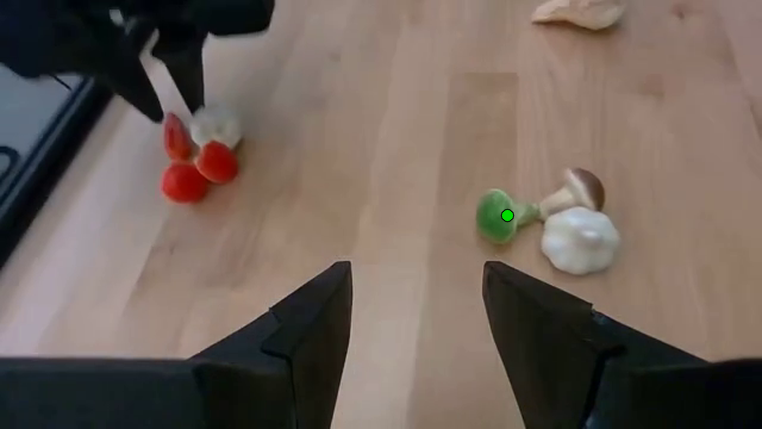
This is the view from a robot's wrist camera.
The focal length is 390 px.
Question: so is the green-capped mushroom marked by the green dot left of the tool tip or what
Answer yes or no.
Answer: no

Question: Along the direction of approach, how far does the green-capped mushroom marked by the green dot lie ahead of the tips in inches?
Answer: 4.0 inches in the pointing direction.

